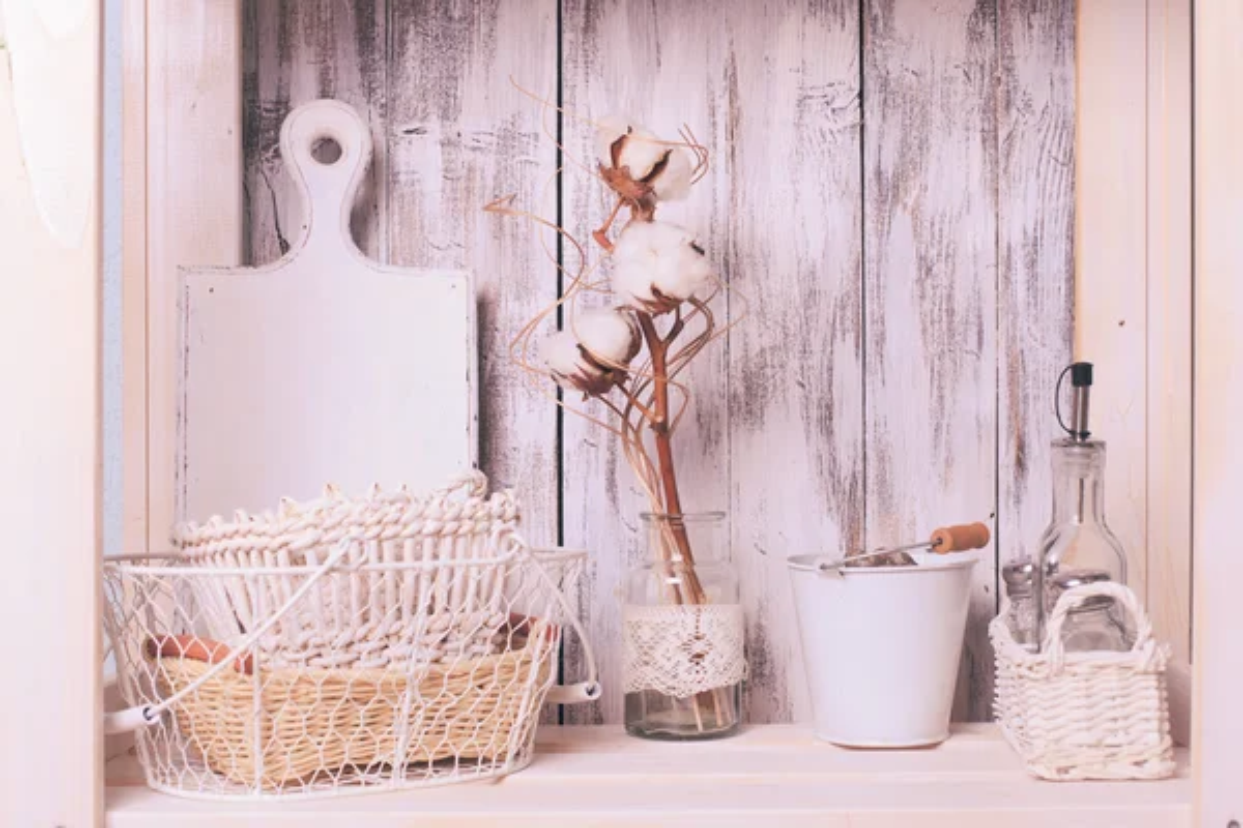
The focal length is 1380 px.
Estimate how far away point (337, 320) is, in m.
1.201
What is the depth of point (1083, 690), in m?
0.954
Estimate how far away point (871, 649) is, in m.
1.042
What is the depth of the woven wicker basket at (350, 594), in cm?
92.6
